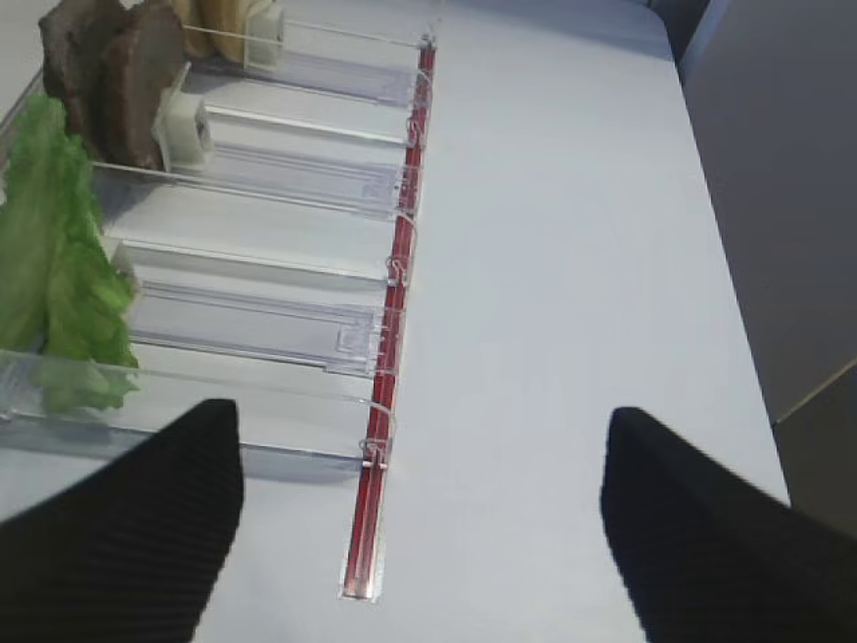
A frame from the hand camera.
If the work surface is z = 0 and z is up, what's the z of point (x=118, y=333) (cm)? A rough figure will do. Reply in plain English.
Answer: Point (x=118, y=333) is 6 centimeters above the work surface.
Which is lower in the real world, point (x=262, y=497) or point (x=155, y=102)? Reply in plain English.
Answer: Of point (x=262, y=497) and point (x=155, y=102), point (x=262, y=497) is lower.
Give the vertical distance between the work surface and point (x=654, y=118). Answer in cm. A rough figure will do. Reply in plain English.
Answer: Measured up from the work surface, point (x=654, y=118) is at 0 centimeters.
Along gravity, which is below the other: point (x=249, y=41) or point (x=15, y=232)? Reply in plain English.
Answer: The one that's lower is point (x=249, y=41).
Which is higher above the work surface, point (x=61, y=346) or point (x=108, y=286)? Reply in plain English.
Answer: The one that's higher is point (x=108, y=286).
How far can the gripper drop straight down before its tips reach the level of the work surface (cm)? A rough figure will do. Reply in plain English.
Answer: The fingertips are 17 centimeters off the work surface.
